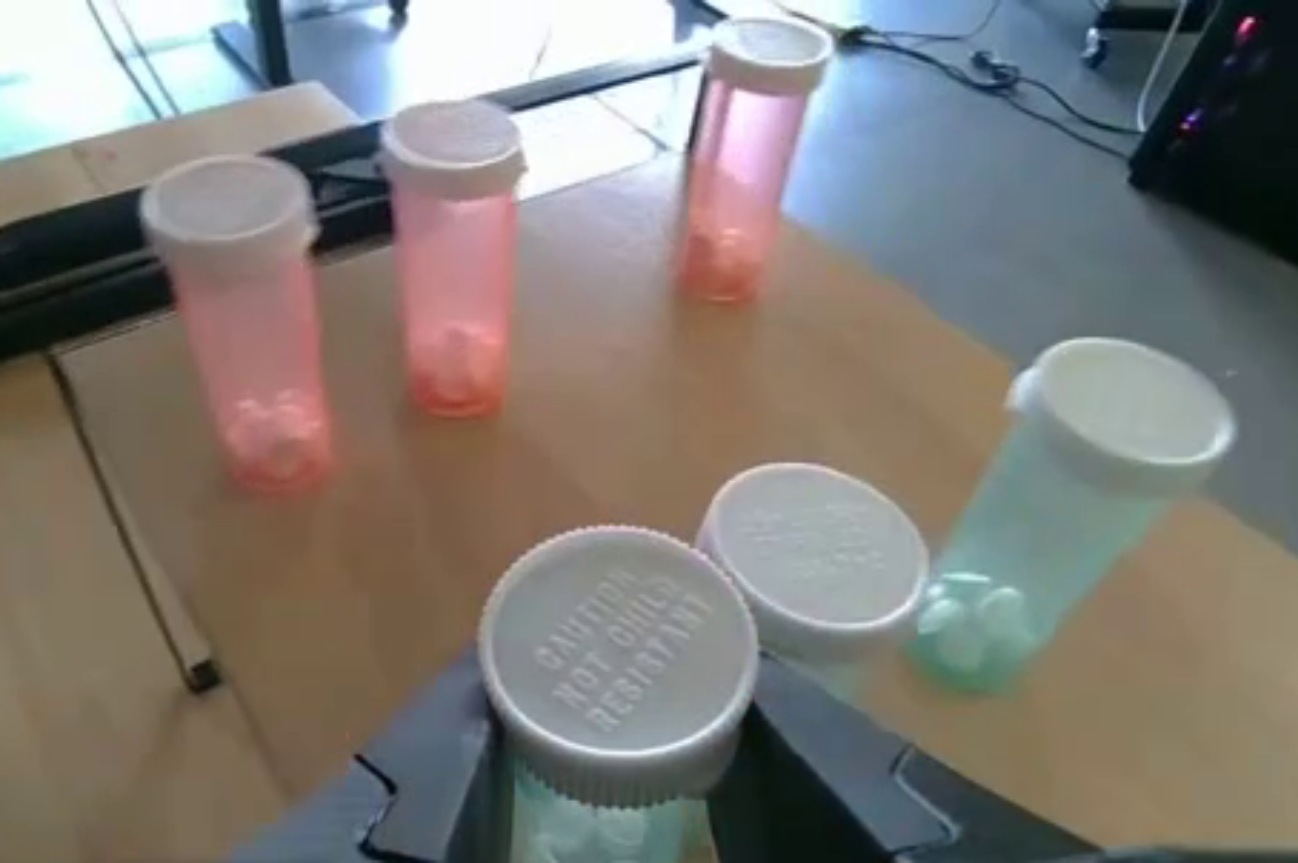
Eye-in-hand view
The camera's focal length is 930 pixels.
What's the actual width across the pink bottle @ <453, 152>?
1 inch.
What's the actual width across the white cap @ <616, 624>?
1 inch.
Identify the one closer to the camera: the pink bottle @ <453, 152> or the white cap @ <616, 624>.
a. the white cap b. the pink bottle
a
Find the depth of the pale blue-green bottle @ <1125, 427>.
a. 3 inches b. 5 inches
b
